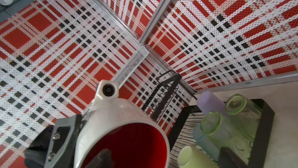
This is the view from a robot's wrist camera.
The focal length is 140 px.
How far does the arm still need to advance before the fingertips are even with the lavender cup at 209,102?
Roughly 11.9 in ahead of the tips.

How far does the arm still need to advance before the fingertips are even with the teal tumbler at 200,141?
Roughly 9.2 in ahead of the tips.

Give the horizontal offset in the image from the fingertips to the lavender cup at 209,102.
5.5 in to the right to line up with the lavender cup at 209,102.

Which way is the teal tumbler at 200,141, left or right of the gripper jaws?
Should be right.

